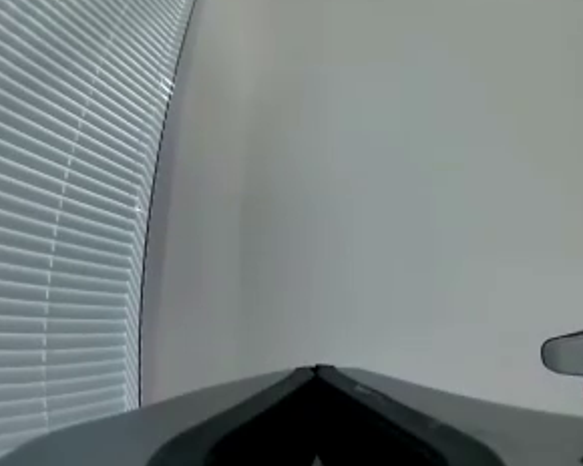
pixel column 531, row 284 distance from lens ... 0.50m
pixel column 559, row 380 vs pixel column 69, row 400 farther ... pixel column 559, row 380
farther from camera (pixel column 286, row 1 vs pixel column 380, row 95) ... pixel column 286, row 1
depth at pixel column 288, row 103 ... 0.82m
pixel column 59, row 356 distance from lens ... 0.37m
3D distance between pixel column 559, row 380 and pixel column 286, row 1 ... 1.36m
